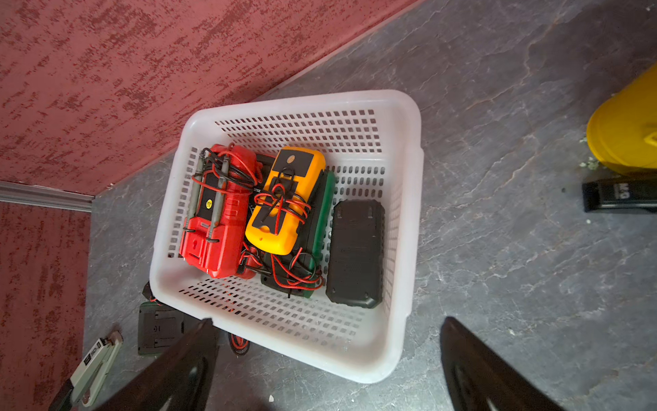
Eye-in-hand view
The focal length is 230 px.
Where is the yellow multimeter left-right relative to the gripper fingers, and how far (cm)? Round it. left 4
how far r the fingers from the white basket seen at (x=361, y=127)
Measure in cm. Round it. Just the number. 24
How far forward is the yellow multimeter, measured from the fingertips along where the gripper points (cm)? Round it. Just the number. 23
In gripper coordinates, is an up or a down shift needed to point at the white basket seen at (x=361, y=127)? up
